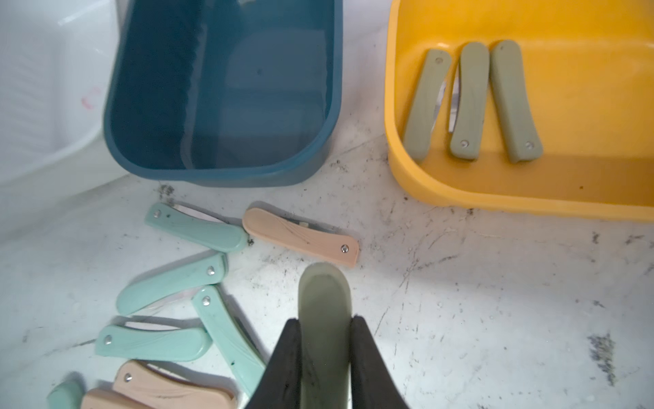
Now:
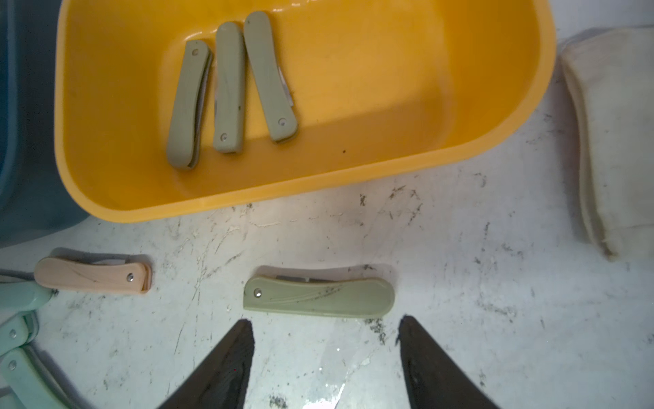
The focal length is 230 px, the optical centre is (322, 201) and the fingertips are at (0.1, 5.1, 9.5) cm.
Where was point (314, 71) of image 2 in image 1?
[556, 106]
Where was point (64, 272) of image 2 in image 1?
[275, 226]
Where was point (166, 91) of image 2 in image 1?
[401, 88]
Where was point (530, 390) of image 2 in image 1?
out of view
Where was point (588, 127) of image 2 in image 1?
out of view
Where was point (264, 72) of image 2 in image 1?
[514, 95]
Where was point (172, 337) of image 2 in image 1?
[373, 318]
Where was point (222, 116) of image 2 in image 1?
[464, 124]
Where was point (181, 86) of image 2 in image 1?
[423, 87]
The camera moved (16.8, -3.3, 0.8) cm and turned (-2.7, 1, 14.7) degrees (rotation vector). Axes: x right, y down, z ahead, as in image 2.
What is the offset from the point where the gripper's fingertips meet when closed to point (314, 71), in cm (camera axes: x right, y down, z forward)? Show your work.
In image 1: (556, 106)
Lens distortion: small
Without the rotation = (556, 106) rotated by (2.7, -1, -14.7) degrees = (521, 38)
Parallax in x = 521 − 314 = 207 px
Pixels from centre = 521 − 322 = 199 px
Depth = (focal length × move right − pixels from centre × move ahead) / parallax = (230 × 16.8 − 199 × 0.8) / 207 = (3864 − 159.2) / 207 = 3704.8 / 207 = 17.9 cm
Right of the camera ≈ -0.6 cm
Down from the camera ≈ -9.4 cm
Offset = (right, down, depth) − fingertips = (-0.6, -9.4, 17.9) − (0.1, 5.1, 9.5) = (-0.7, -14.5, 8.4) cm
Would the fingertips close on that exact spot? no
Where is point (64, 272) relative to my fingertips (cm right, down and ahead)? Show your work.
In image 1: (275, 226)
Lens distortion: small
Without the rotation = (275, 226) rotated by (2.7, -1, -14.7) degrees = (278, 227)
Parallax in x = 278 − 64 = 214 px
Pixels from centre = 278 − 322 = -44 px
Depth = (focal length × move right − pixels from centre × move ahead) / parallax = (230 × 16.8 − (-44) × 0.8) / 214 = (3864 − (-35.2)) / 214 = 3899.2 / 214 = 18.2 cm
Right of the camera ≈ -20.6 cm
Down from the camera ≈ 5.3 cm
Offset = (right, down, depth) − fingertips = (-20.6, 5.3, 18.2) − (0.1, 5.1, 9.5) = (-20.7, 0.2, 8.7) cm
Would the fingertips close on that exact spot? no
